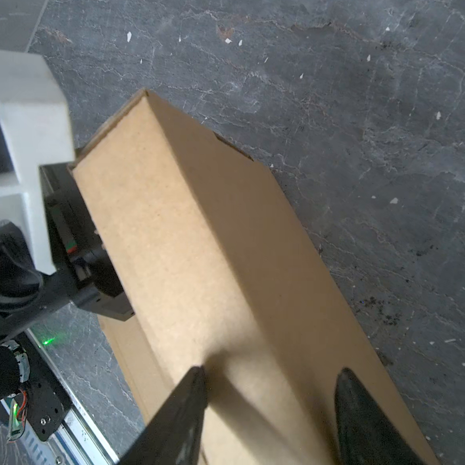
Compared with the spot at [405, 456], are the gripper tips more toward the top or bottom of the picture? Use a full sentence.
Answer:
The gripper tips are nearer the top of the picture than the spot at [405, 456].
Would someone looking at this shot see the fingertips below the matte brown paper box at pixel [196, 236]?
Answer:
Yes.
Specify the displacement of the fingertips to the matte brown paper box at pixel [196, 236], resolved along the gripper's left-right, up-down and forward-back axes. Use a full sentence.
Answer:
To land the fingertips on the matte brown paper box at pixel [196, 236], translate the gripper 1.0 inches left, 1.8 inches up and 0.7 inches forward.
